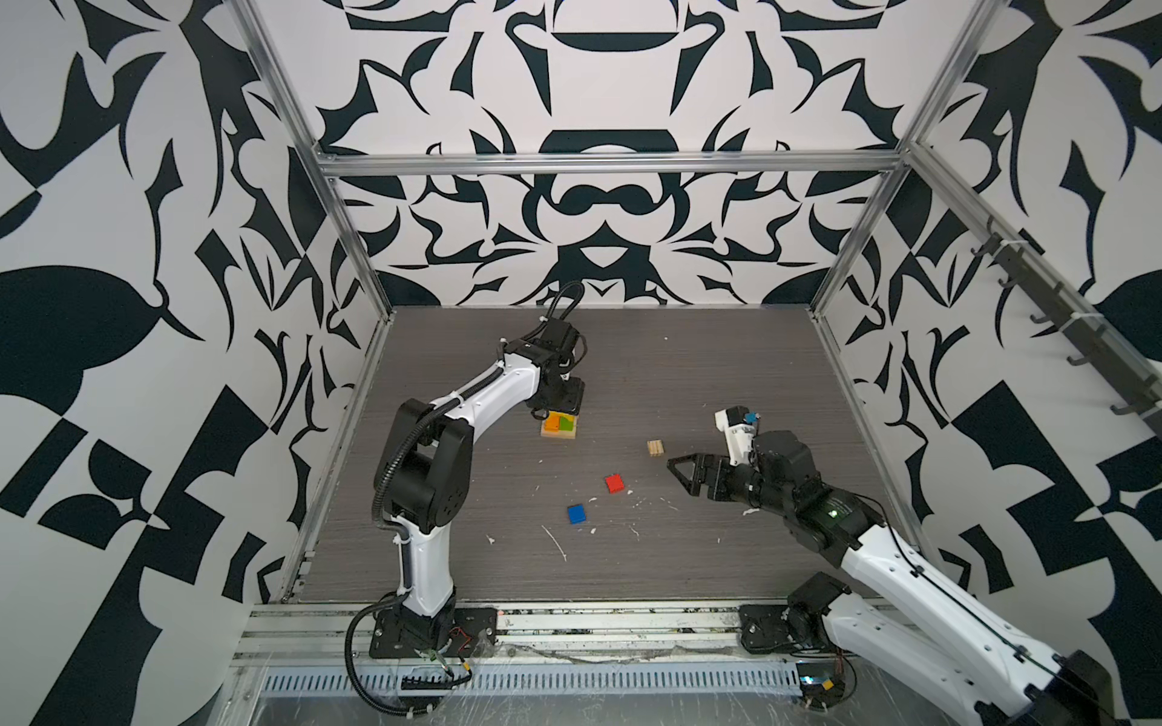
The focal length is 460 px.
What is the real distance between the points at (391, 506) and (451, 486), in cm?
8.7
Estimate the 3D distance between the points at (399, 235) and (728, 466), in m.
0.904
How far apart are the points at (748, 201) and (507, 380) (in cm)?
73.7
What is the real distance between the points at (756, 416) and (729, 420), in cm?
4.1
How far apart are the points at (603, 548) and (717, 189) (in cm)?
79.1
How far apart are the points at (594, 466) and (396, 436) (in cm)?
50.7
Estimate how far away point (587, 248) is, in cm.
113.1
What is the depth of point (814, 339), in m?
1.197
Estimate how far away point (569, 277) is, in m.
1.218
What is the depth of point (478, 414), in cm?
55.3
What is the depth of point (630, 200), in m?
1.047
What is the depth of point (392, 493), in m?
0.518
